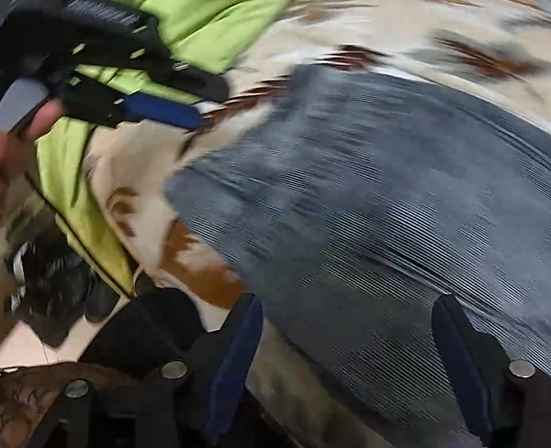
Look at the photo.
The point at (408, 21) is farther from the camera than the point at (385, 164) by 16.2cm.
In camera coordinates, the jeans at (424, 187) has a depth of 17.5cm.
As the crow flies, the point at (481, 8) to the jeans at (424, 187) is 36.5cm.
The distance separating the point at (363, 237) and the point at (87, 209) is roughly 39.0cm.
